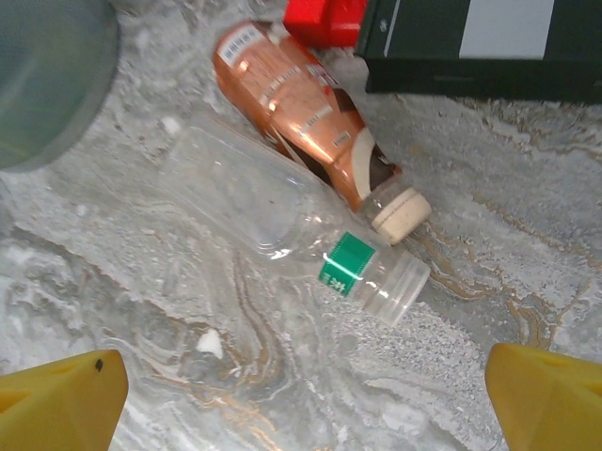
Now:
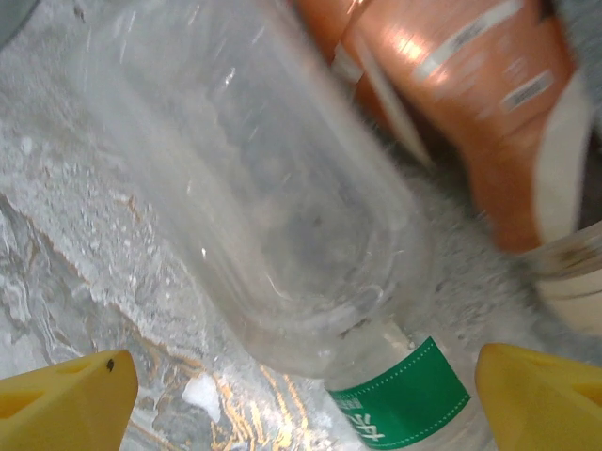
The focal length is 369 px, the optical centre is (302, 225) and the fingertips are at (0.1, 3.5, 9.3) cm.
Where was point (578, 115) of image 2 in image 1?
[366, 144]
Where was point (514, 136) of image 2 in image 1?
[341, 156]
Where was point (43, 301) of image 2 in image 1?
[94, 310]
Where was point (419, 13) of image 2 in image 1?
[293, 114]
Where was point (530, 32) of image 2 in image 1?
[338, 116]
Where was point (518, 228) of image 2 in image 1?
[352, 196]
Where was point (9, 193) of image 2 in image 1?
[67, 243]
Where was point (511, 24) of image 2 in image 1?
[329, 115]
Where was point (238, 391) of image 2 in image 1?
[233, 334]
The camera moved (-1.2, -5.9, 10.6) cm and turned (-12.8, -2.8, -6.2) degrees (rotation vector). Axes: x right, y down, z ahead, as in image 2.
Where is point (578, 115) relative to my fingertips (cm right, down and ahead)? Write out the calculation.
In image 1: (366, 144)
Lens distortion: small
With the camera's turn undone = (366, 144) rotated by (12.8, 2.8, 6.2) degrees = (404, 60)
Disparity in x = 404 - 578 = -174 px
Pixels from centre = 404 - 302 = 102 px
Depth = (focal length · move right - pixels from centre · move ahead) / disparity = (369 · (-1.2) - 102 · 10.6) / (-174) = (-442.8 - 1081.2) / (-174) = -1524 / (-174) = 8.8 cm
Right of the camera = (x - centre x) · depth / focal length = (578 - 302) · 8.8 / 369 = 6.6 cm
Down from the camera = (y - centre y) · depth / focal length = (115 - 225) · 8.8 / 369 = -2.6 cm
From the fingertips = (right, down, depth) - fingertips = (6.6, -2.6, 8.8) - (0.1, 3.5, 9.3) = (6.5, -6.1, -0.5) cm
Is that point where the fingertips would close? no
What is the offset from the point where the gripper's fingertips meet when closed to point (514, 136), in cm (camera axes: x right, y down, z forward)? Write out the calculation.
In image 1: (341, 156)
Lens distortion: small
With the camera's turn undone = (341, 156) rotated by (12.8, 2.8, 6.2) degrees = (375, 71)
Disparity in x = 375 - 514 = -139 px
Pixels from centre = 375 - 302 = 73 px
Depth = (focal length · move right - pixels from centre · move ahead) / disparity = (369 · (-1.2) - 73 · 10.6) / (-139) = (-442.8 - 773.8) / (-139) = -1216.6 / (-139) = 8.8 cm
Right of the camera = (x - centre x) · depth / focal length = (514 - 302) · 8.8 / 369 = 5.1 cm
Down from the camera = (y - centre y) · depth / focal length = (136 - 225) · 8.8 / 369 = -2.1 cm
From the fingertips = (right, down, depth) - fingertips = (5.1, -2.1, 8.8) - (0.1, 3.5, 9.3) = (5.0, -5.6, -0.5) cm
Is that point where the fingertips would close? no
